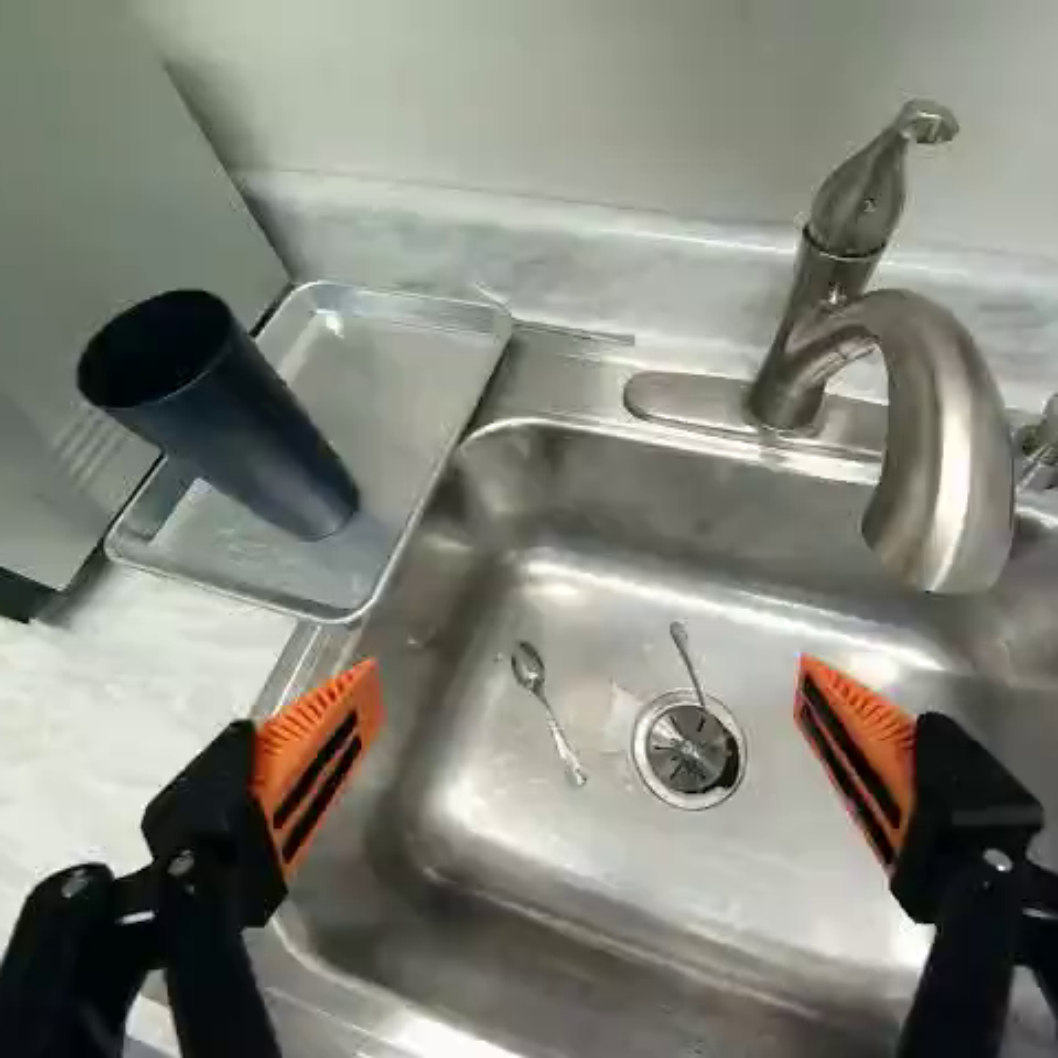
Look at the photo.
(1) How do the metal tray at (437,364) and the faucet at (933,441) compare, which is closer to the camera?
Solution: faucet
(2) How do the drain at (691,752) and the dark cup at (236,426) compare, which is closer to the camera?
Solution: dark cup
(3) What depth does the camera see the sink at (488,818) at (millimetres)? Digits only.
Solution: 517
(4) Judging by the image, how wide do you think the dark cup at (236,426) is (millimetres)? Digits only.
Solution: 84
